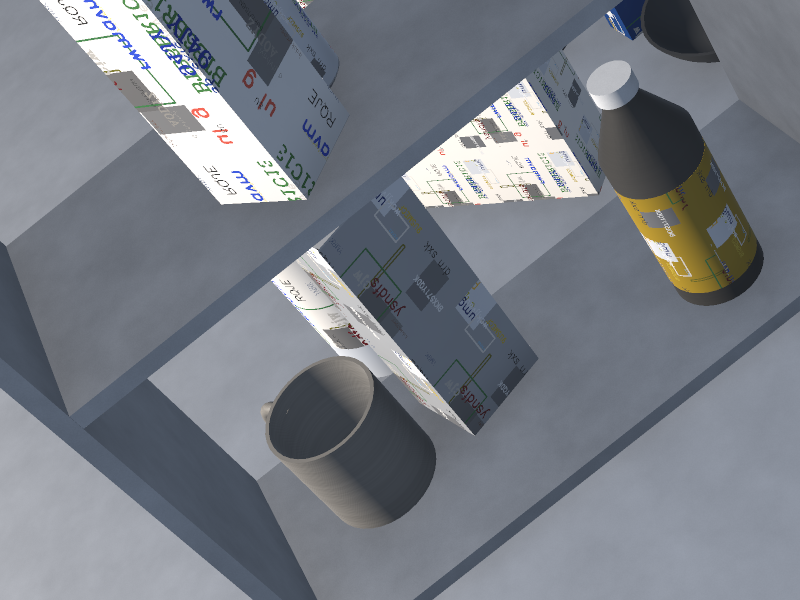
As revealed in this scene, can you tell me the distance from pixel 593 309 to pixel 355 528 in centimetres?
23.6

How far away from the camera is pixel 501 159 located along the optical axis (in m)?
1.18

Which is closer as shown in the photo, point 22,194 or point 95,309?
point 95,309

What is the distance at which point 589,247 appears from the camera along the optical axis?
1.13 metres

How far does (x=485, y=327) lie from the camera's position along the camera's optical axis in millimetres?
1040

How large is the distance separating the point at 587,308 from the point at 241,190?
0.34 meters

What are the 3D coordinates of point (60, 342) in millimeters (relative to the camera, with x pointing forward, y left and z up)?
(866, 199, -25)

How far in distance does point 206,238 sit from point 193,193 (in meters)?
0.05

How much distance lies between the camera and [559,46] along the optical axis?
81.6cm

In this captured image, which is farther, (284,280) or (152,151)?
(284,280)

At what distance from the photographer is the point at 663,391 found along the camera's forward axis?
3.306ft

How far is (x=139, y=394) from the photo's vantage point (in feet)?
3.30

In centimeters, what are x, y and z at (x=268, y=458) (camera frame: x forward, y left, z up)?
(118.4, 10.5, -12.7)

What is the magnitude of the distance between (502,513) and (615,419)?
0.330 feet

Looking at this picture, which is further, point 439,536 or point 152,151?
point 439,536

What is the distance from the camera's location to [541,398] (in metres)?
1.06

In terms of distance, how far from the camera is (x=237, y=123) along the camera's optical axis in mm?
789

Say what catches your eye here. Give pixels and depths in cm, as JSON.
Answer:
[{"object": "mug", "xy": [367, 458], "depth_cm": 101.5}, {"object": "box", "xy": [421, 307], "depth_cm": 99.7}]
